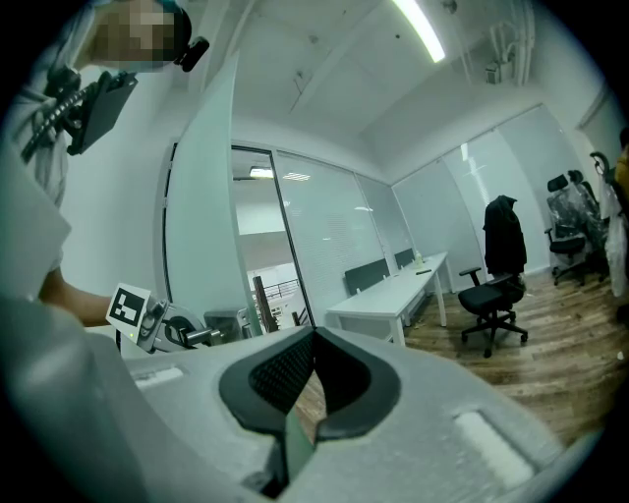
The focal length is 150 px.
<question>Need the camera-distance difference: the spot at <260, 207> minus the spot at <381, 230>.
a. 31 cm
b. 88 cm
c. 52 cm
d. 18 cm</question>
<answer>b.</answer>
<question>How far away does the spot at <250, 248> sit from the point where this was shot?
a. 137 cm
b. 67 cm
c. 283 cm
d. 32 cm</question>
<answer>c.</answer>
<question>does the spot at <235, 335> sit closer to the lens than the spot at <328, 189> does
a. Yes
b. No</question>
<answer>a.</answer>
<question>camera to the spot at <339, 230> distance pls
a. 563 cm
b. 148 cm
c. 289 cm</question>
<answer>b.</answer>
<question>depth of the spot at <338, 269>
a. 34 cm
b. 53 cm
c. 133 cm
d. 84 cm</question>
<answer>c.</answer>
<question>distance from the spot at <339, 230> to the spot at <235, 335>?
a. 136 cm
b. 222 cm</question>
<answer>a.</answer>
